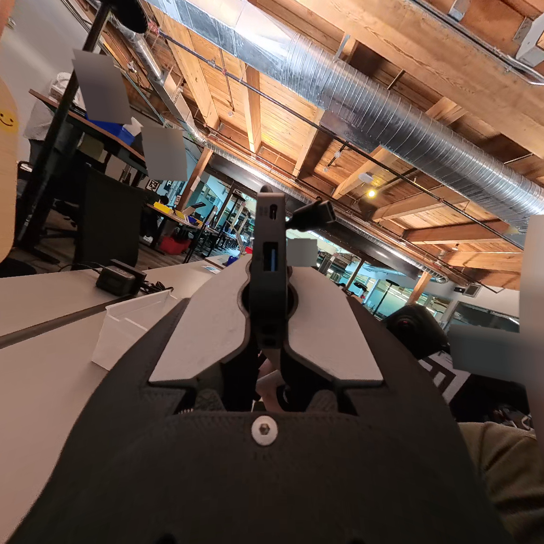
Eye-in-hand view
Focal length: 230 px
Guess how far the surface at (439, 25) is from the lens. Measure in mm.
I'd say 1686 millimeters.
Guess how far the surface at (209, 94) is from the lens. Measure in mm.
I'd say 4971 millimeters.
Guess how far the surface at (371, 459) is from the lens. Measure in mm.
I'd say 46 millimeters.
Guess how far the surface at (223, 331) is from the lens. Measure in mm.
I'd say 78 millimeters.
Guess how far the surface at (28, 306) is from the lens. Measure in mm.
I'd say 429 millimeters.
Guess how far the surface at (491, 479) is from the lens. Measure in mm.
I'd say 292 millimeters.
